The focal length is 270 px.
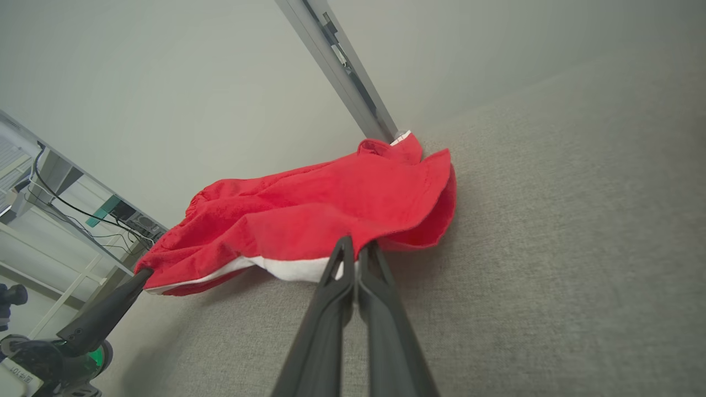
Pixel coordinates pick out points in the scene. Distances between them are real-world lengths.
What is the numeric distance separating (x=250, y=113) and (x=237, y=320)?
55.1 cm

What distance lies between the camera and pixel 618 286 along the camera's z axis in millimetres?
106

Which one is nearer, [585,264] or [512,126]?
[585,264]

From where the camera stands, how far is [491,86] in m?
0.498

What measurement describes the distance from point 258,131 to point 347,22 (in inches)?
13.01

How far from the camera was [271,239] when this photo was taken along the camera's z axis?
0.194m

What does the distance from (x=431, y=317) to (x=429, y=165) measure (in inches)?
4.08

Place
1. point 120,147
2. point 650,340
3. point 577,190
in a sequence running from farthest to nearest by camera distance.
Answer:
point 120,147, point 577,190, point 650,340

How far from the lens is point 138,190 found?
38.94 inches

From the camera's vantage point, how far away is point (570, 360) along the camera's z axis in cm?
10.0

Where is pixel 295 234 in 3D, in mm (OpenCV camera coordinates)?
(-39, 11, 186)

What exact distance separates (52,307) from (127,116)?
85.45 inches

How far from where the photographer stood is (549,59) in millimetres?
443

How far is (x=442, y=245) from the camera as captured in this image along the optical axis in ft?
0.556

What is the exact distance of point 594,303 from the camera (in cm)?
10.7

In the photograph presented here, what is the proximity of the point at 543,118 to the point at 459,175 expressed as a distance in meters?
0.075

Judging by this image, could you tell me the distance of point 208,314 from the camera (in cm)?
28.2

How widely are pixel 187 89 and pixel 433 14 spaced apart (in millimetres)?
562

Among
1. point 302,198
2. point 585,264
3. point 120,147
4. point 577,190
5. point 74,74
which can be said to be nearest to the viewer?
point 585,264

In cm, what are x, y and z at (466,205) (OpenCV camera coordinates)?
(7.7, -0.8, 18.1)

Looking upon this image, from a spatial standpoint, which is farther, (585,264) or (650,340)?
(585,264)

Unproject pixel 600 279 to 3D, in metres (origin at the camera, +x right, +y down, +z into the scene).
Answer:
(0.106, 0.026, 0.111)

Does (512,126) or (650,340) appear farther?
(512,126)
